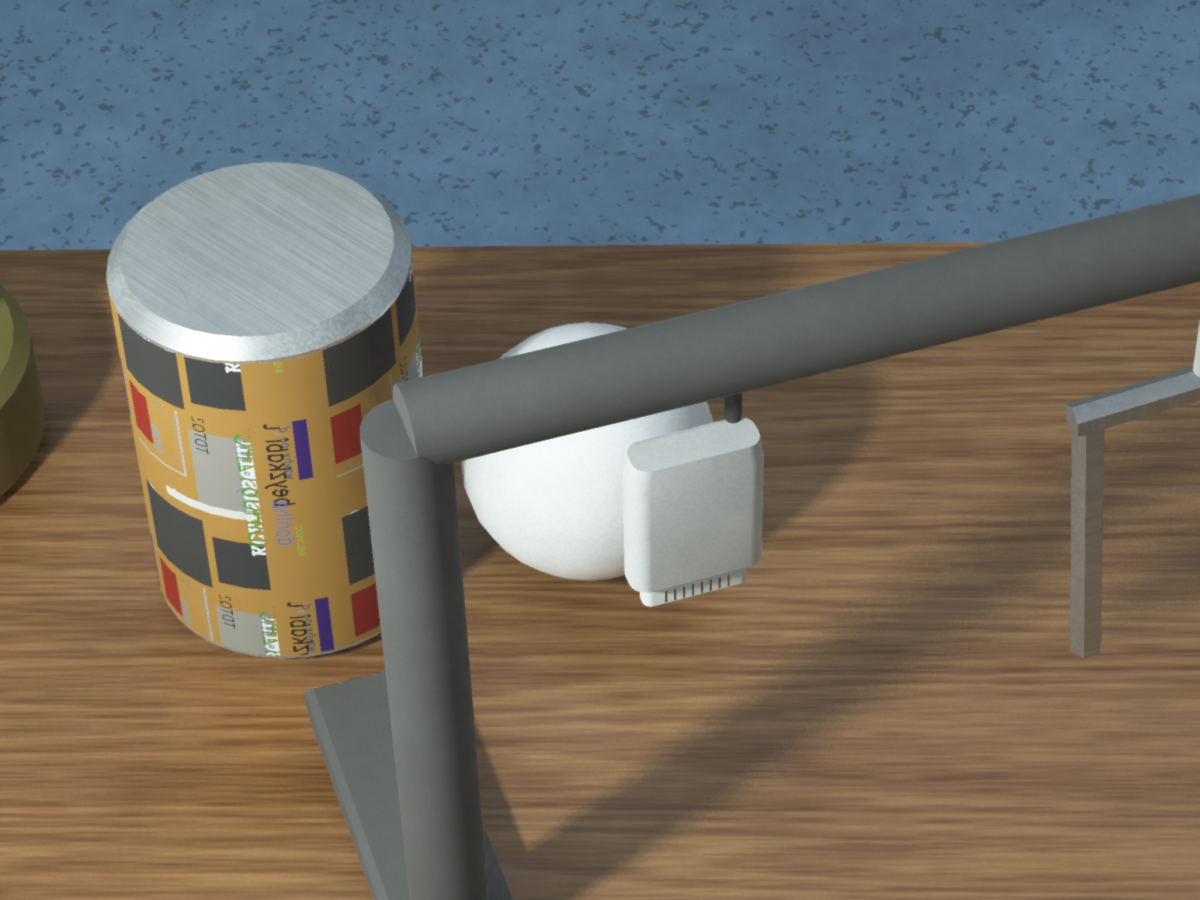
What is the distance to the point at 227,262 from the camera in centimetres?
76.3

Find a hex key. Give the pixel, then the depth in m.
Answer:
[1090,486], 0.711 m

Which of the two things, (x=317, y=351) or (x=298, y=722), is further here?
(x=298, y=722)

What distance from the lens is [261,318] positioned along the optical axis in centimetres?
74.8

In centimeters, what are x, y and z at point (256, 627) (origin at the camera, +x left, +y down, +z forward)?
(8.7, 4.5, 80.6)

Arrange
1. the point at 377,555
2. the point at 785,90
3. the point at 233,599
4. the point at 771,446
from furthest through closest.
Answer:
the point at 785,90, the point at 771,446, the point at 233,599, the point at 377,555

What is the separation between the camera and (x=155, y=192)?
6.714 ft

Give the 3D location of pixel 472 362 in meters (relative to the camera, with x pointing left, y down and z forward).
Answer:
(0.036, -0.025, 0.900)

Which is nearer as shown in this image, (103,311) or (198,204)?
(198,204)

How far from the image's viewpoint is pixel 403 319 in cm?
76.7

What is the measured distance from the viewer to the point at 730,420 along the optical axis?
66.3cm

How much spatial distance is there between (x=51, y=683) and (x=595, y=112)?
4.328 ft

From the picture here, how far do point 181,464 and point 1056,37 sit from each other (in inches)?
57.32

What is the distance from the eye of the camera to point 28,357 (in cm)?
86.0

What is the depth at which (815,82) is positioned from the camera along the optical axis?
83.20 inches

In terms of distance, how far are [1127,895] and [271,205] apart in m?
0.266

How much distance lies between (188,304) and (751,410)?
0.192 metres

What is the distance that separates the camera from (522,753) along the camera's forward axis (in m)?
0.793

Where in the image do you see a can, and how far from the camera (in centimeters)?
[263, 395], 75.1 centimeters
